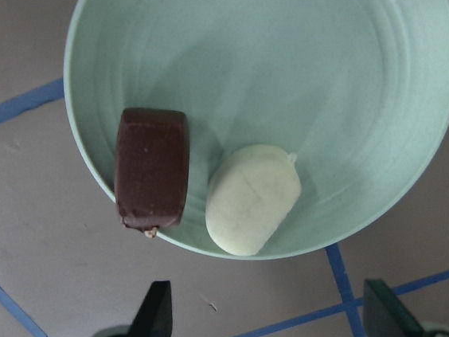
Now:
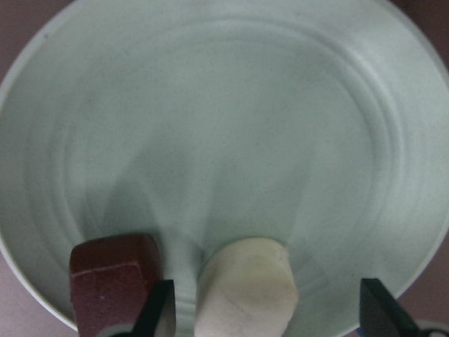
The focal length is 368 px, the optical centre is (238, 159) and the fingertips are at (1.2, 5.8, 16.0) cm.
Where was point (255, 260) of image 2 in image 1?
[270, 156]
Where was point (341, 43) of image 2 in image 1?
out of view
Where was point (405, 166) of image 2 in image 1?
[405, 106]
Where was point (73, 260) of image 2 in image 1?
[127, 114]
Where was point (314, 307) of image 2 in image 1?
[302, 221]
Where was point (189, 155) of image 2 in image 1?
[235, 56]
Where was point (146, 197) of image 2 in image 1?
[189, 85]
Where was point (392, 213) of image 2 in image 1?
[385, 147]
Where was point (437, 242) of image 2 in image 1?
[418, 173]
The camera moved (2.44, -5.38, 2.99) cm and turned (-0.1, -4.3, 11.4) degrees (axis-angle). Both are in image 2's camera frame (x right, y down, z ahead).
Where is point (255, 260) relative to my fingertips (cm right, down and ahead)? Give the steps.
Match in image 1: (270, 156)
Lens distortion: small
Without the rotation = (270, 156) rotated by (0.1, 4.3, -11.4) degrees = (297, 146)
Shift in y = 146 - 260 = -114 px
Pixels from centre = 146 - 159 = -13 px
Depth = (focal length × move down - pixels from centre × move ahead) / shift = (368 × (-5.38) - (-13) × 2.99) / (-114) = (-1979.84 - (-38.87)) / (-114) = -1940.97 / (-114) = 17.0 cm
Right of the camera = (x - centre x) × depth / focal length = (255 - 238) × 17.0 / 368 = 0.8 cm
Down from the camera = (y - centre y) × depth / focal length = (260 - 159) × 17.0 / 368 = 4.7 cm
From the fingertips = (right, down, depth) - fingertips = (0.8, 4.7, 17.0) - (1.2, 5.8, 16.0) = (-0.4, -1.1, 1.0) cm
Between the fingers? maybe
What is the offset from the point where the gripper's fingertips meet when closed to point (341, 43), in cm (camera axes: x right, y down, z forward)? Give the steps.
Match in image 1: out of view, so can't triangulate
Depth by eye ≈ 14.4 cm
Right of the camera = (x - centre x) × depth / focal length = (341 - 238) × 14.4 / 368 = 4.0 cm
Down from the camera = (y - centre y) × depth / focal length = (43 - 159) × 14.4 / 368 = -4.5 cm
From the fingertips = (right, down, depth) - fingertips = (4.0, -4.5, 14.4) - (1.2, 5.8, 16.0) = (2.8, -10.3, -1.6) cm
Between the fingers? no
